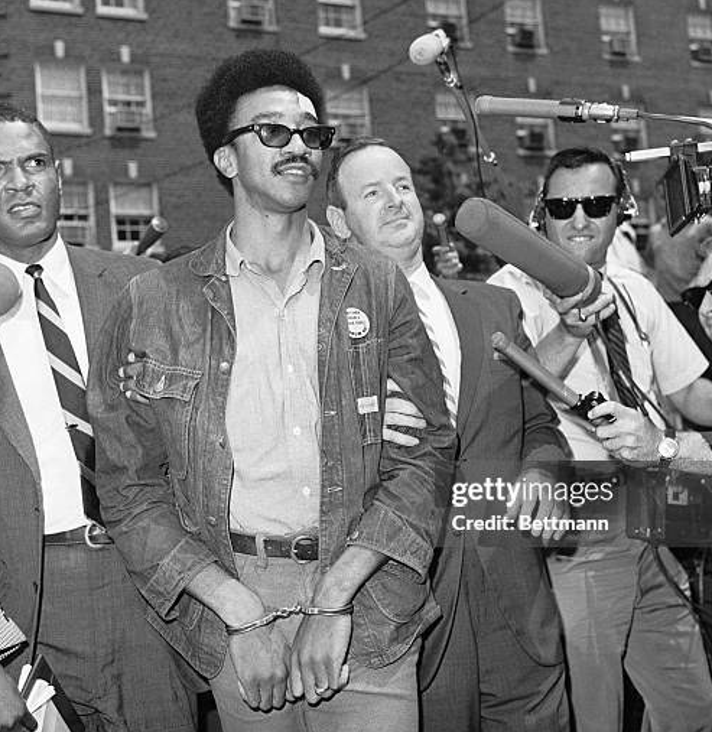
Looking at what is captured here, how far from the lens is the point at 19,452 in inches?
132

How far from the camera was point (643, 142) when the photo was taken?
2243 cm

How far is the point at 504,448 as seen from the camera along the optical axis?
3633 millimetres

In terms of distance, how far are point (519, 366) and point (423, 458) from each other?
0.33 metres

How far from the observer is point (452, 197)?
1834 centimetres

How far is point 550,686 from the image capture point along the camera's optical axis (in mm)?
3670

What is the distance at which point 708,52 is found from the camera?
24.3m

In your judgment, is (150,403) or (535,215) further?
(535,215)

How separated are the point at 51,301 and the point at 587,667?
6.89 feet

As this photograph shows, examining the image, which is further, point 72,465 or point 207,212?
point 207,212

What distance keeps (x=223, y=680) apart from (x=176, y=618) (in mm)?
206

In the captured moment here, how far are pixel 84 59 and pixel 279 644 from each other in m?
19.2

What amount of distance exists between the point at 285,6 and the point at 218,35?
163 cm

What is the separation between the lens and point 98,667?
3.38 m

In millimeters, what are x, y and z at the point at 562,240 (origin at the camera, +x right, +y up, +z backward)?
(740, 450, -4263)

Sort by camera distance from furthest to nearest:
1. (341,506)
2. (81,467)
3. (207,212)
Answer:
(207,212), (81,467), (341,506)

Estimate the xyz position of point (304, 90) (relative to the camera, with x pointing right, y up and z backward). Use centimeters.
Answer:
(-13, 71, -308)

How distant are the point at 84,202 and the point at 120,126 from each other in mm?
1481

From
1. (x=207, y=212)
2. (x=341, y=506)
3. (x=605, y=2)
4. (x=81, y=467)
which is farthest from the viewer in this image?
(x=605, y=2)

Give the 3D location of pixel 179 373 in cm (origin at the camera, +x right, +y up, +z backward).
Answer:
(-43, -2, -289)

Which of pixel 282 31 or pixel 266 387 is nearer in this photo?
pixel 266 387

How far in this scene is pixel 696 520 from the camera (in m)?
3.44

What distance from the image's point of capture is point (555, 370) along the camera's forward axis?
11.8 ft
